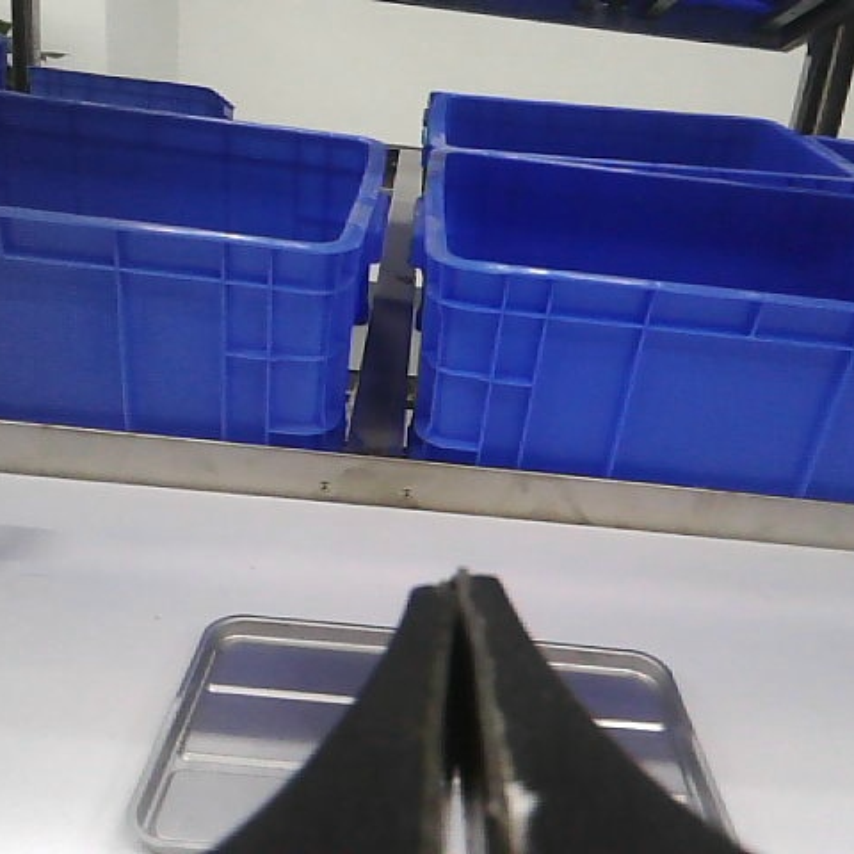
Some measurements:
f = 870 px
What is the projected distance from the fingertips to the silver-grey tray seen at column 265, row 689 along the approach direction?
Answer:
24.2 centimeters
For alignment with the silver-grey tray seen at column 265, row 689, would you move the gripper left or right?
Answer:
left
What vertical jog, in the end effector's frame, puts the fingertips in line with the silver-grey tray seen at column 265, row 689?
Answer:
19.8 centimeters down
